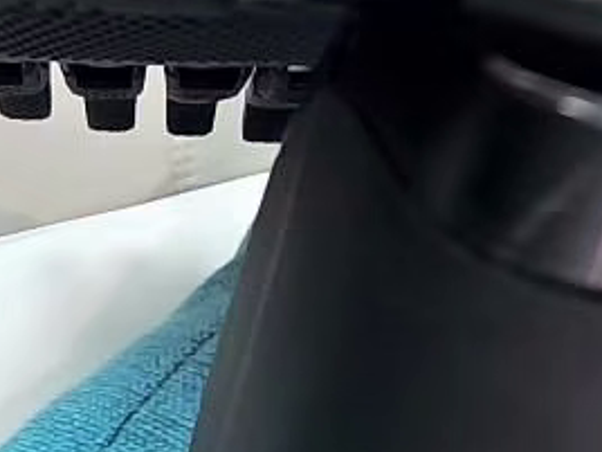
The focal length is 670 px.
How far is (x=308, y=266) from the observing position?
0.189ft

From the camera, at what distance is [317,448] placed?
0.186 feet

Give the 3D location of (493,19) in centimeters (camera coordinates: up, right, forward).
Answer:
(1.5, 1.4, 5.3)

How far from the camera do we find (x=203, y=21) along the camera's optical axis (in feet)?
0.209

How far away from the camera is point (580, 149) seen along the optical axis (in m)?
0.048

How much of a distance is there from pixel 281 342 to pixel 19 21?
1.65 inches

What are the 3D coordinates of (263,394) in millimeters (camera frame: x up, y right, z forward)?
(-15, -4, 61)

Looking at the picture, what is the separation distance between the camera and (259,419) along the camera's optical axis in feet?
0.203

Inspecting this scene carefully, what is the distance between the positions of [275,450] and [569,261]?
0.029 meters

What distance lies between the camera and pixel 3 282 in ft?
0.713

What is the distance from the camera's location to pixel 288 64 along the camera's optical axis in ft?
0.251

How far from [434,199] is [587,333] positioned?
0.044ft

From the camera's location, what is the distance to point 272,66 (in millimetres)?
79

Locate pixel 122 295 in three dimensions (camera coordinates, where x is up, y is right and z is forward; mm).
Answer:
(-26, -65, 237)

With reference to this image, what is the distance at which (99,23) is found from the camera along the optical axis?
0.214 ft
